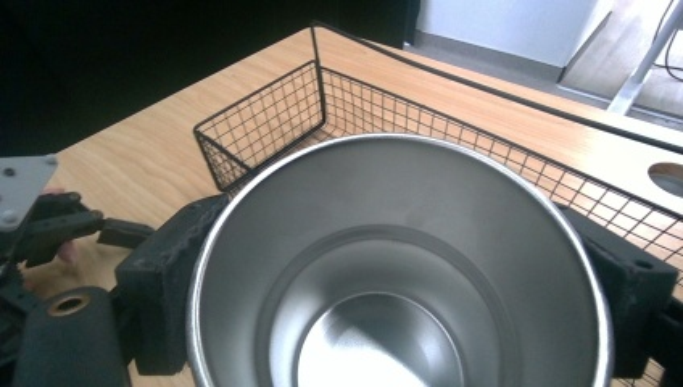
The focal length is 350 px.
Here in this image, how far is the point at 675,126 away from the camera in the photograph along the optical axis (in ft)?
4.45

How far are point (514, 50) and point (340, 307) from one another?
1.95m

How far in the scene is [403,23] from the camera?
131.4 centimetres

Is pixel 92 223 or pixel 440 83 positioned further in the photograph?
pixel 440 83

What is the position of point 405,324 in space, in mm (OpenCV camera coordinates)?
(18, 37, 97)

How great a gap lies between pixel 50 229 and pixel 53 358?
0.26 m

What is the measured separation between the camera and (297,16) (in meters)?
1.28

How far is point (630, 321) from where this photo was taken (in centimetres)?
6.2

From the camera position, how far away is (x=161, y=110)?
458 millimetres

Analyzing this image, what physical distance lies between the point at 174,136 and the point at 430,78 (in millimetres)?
338

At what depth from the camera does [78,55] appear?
90.7cm

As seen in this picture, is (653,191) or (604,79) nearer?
(653,191)

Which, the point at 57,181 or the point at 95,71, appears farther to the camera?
the point at 95,71

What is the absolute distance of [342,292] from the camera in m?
0.10

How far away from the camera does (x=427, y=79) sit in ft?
1.55

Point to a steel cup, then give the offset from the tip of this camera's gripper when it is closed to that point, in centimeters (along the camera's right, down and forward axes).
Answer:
[395, 266], offset (0.6, 1.4, -1.5)

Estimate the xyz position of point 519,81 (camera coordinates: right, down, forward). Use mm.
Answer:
(846, -528, 1650)

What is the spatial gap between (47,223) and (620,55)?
2317 mm
